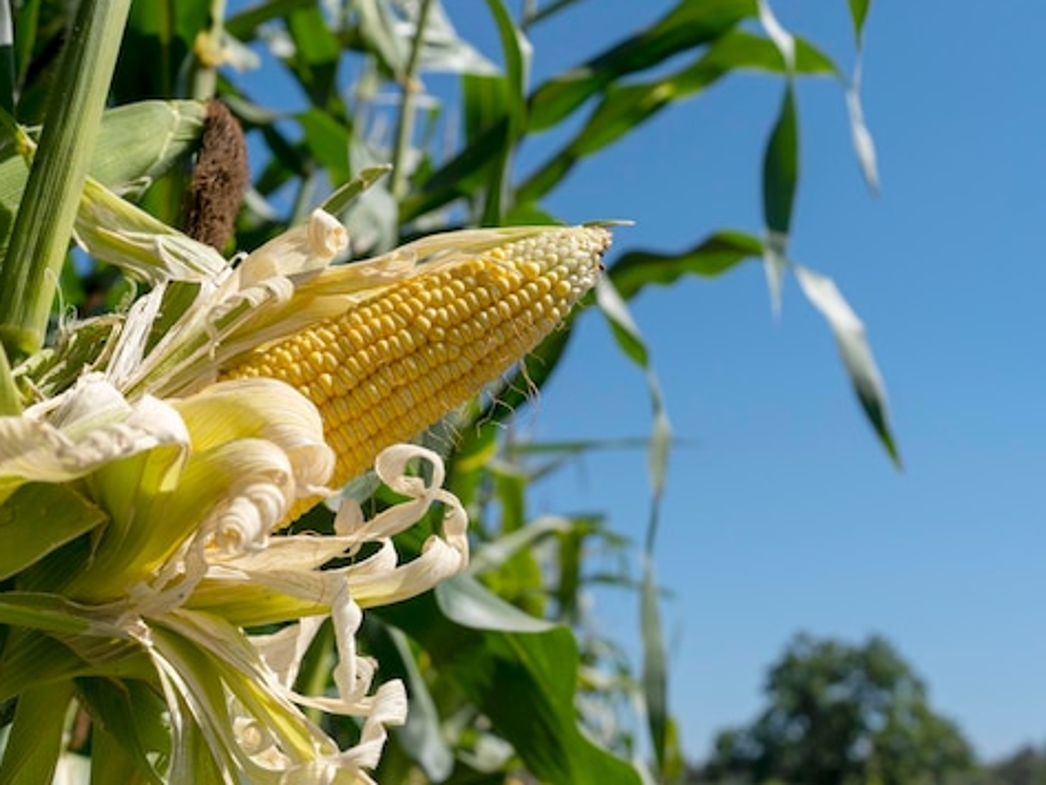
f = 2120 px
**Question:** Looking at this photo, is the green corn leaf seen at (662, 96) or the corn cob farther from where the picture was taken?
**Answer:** the green corn leaf

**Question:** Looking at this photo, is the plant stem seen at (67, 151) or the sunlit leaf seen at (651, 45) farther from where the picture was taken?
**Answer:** the sunlit leaf

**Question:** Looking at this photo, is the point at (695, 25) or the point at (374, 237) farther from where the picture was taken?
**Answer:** the point at (695, 25)

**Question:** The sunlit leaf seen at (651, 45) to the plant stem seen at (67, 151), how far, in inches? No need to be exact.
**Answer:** 35 inches

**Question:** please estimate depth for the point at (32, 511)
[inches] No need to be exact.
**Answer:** 29 inches

